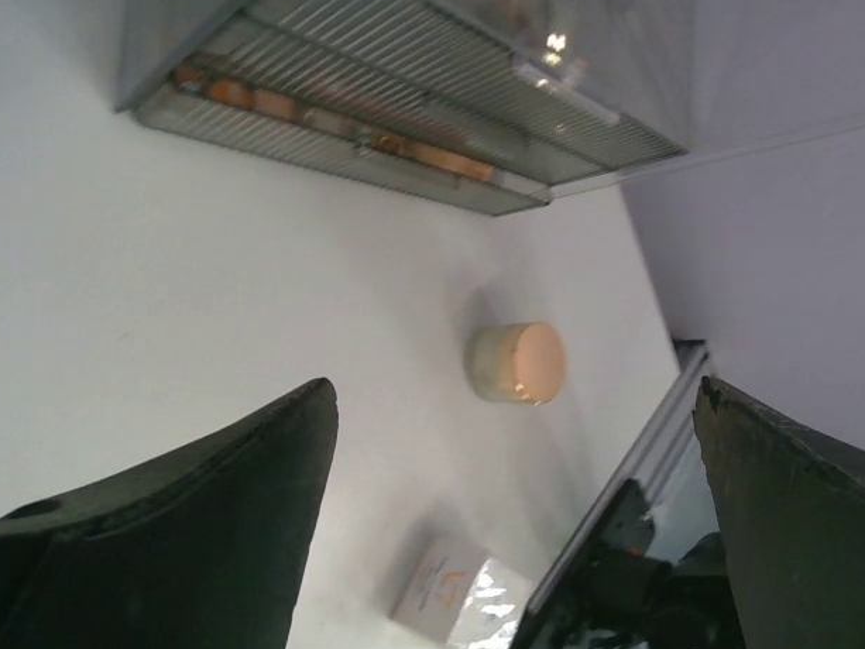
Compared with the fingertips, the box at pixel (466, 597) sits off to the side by 30mm left.
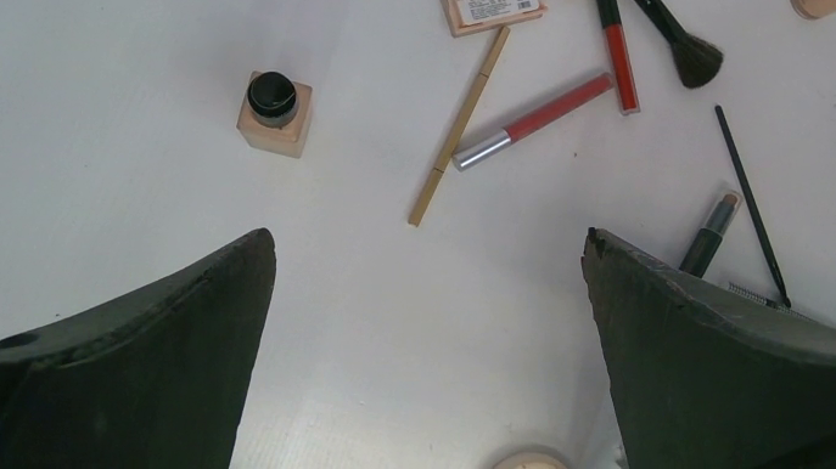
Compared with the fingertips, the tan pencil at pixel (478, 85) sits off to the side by 33mm right.
